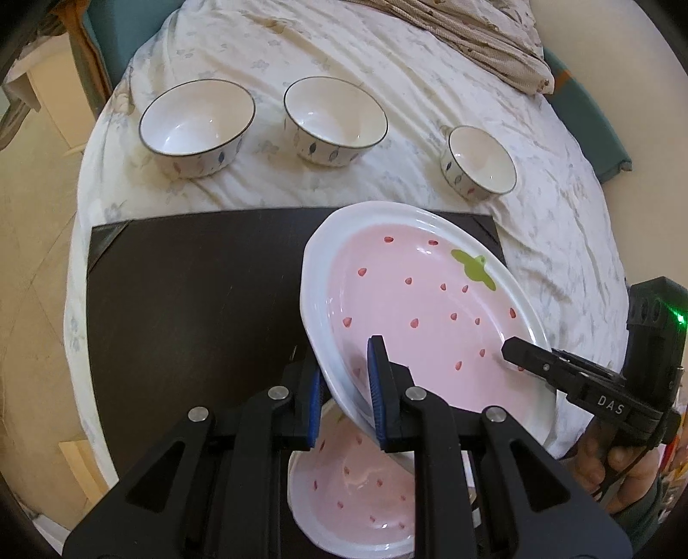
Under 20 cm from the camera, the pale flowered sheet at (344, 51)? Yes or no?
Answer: no
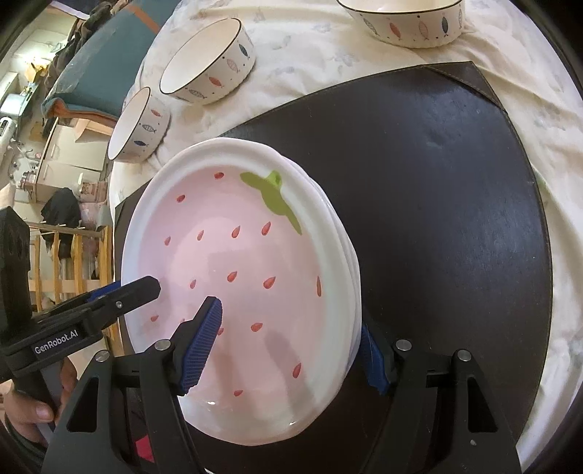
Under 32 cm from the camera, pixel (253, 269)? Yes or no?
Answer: yes
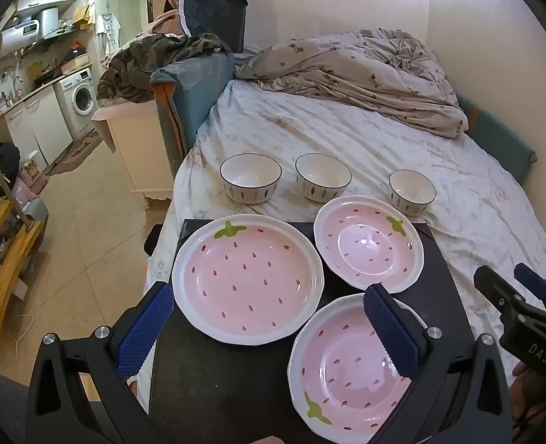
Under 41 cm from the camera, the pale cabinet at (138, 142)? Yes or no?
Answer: no
